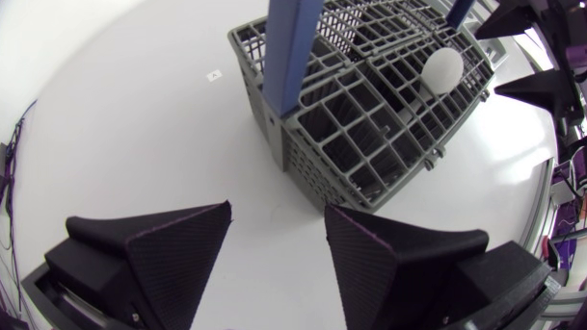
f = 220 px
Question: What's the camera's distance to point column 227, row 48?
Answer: The camera is separated from point column 227, row 48 by 27.1 centimetres.

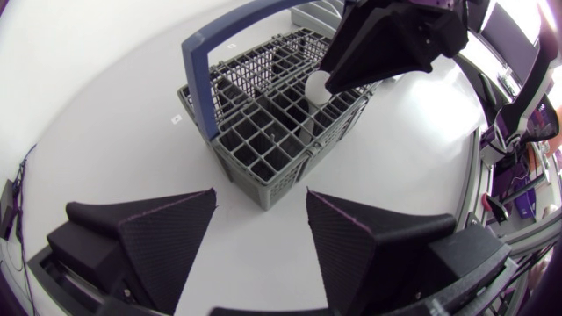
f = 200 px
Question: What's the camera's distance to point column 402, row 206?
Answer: The camera is separated from point column 402, row 206 by 25.6 centimetres.

